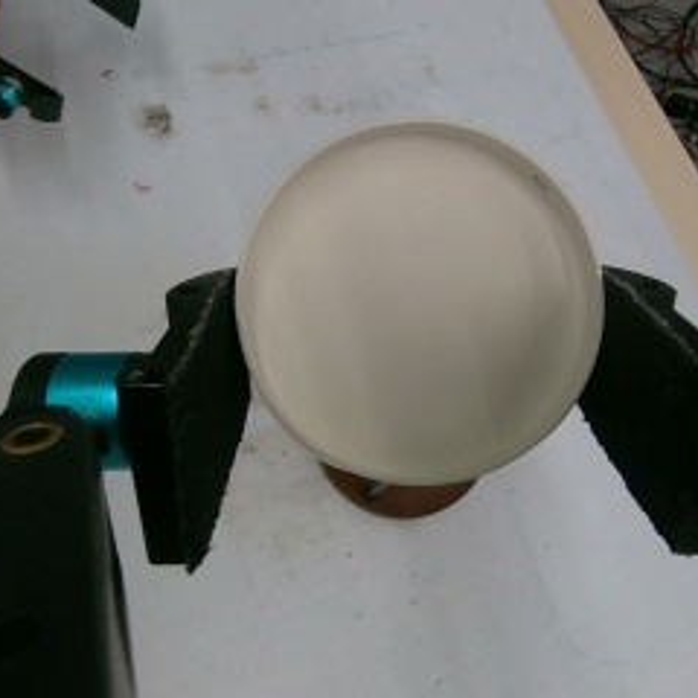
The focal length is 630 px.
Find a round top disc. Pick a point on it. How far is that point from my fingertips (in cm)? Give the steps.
Where the fingertips would meet: pixel (413, 385), depth ≈ 11.2 cm
Round top disc: pixel (420, 286), depth ≈ 10.0 cm
Ahead = object depth - fingertip depth = 10.0 - 11.2 = -1.2 cm
Right of the fingertips ≈ 0.0 cm
Down from the fingertips ≈ -1.6 cm
Distance = √(ahead² + right² + down²) = √((-1.2)² + 0.0² + (-1.6)²) = 2.0 cm
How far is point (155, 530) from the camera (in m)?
0.082
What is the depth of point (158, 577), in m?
0.340
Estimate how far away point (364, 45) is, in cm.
48.9
